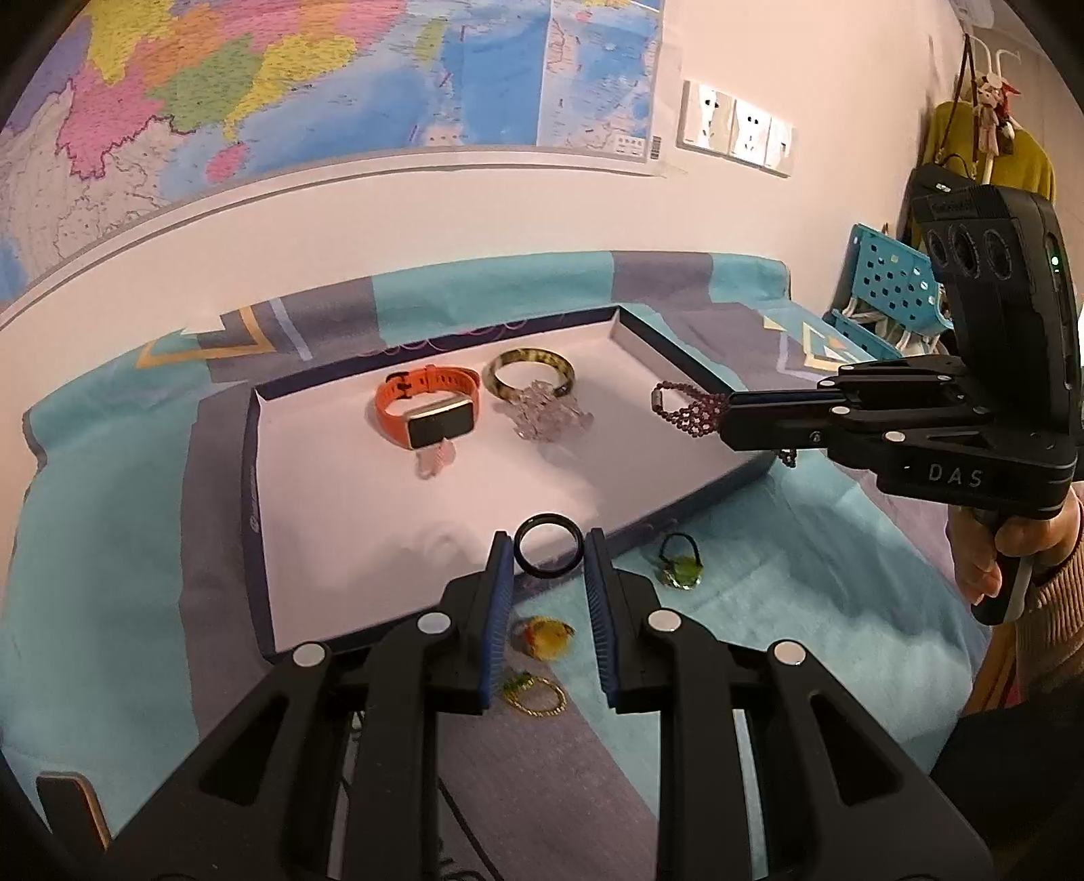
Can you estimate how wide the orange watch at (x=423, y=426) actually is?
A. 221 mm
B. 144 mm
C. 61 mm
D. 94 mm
C. 61 mm
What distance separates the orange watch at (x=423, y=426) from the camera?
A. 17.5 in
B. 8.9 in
B. 8.9 in
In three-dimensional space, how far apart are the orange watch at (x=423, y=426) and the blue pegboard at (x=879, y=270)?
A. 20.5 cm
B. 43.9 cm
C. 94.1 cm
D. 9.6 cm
C. 94.1 cm
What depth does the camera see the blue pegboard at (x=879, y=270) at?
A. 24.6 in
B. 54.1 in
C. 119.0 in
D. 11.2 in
A. 24.6 in
